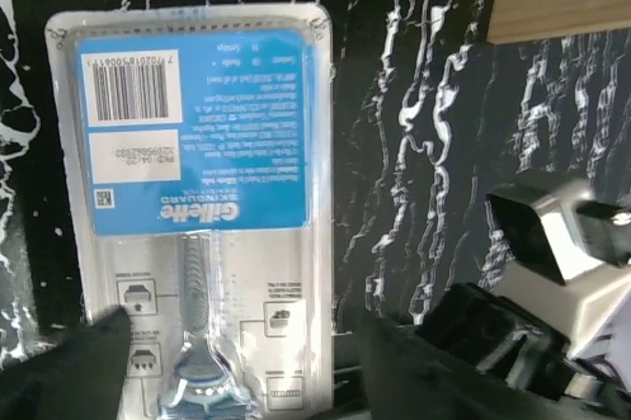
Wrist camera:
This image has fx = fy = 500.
* **fingertips → the blister card at (193, 111):** 8 cm
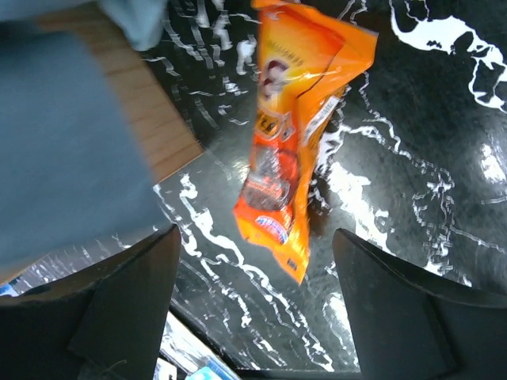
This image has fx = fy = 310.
* **fingertips → the orange pouch at (312, 53):** 9 cm
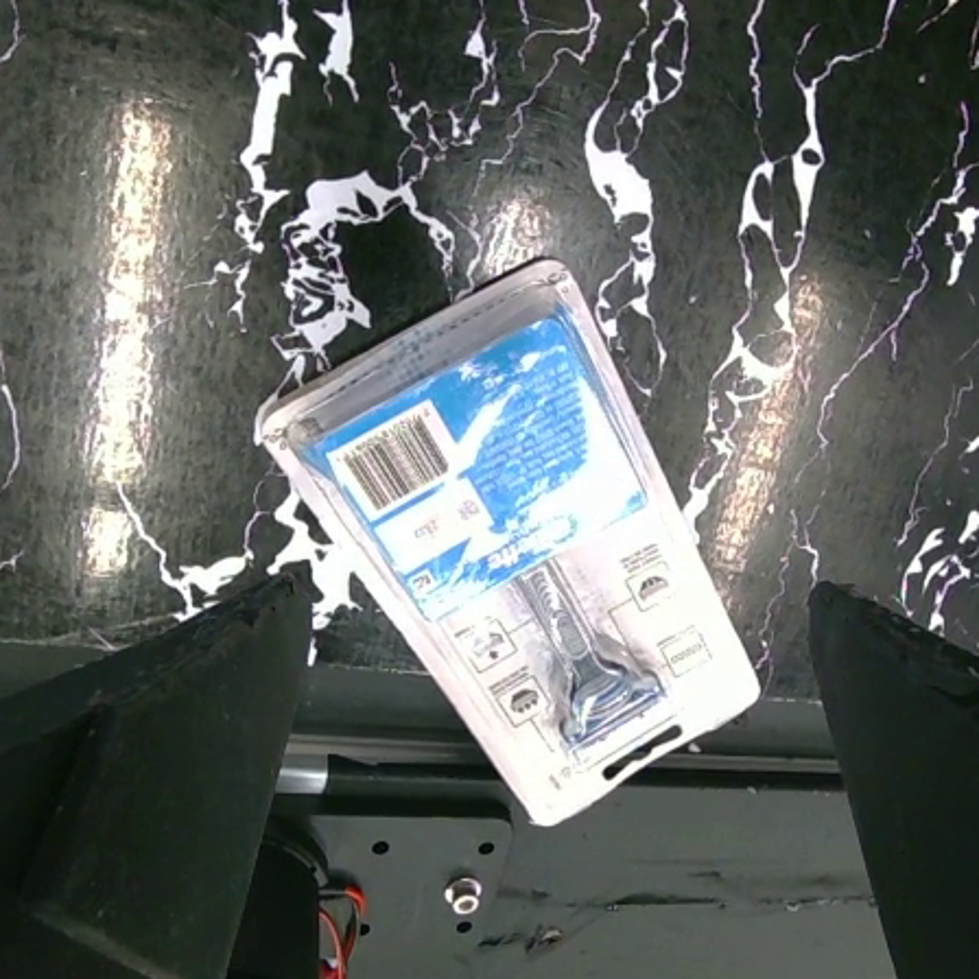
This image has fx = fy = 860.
* **fingertips → the blister card at (477, 453):** 11 cm
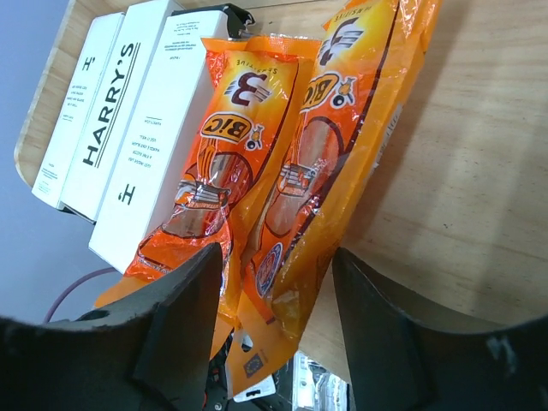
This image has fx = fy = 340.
* **fingertips → the orange pouch at (370, 59):** 9 cm
